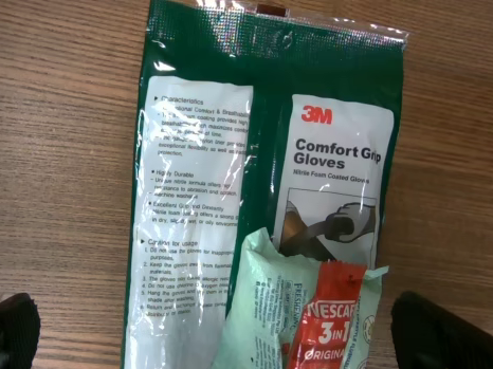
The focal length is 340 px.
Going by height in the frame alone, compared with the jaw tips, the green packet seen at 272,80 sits higher.
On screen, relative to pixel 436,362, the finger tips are higher.
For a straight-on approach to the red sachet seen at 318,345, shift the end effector 1.6 inches to the right and 1.5 inches down.
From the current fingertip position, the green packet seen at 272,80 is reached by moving 1.1 inches to the right, 1.8 inches up and 4.2 inches forward.
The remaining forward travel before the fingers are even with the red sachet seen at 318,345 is 0.8 inches.
